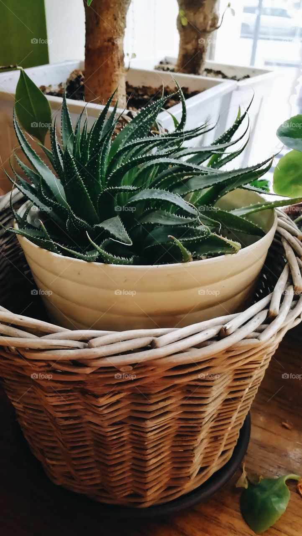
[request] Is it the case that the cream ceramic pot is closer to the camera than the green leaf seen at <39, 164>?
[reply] yes
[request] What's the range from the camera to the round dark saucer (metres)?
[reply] 0.471 metres
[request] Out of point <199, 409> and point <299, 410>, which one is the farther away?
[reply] point <299, 410>
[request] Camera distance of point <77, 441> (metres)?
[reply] 0.435 metres
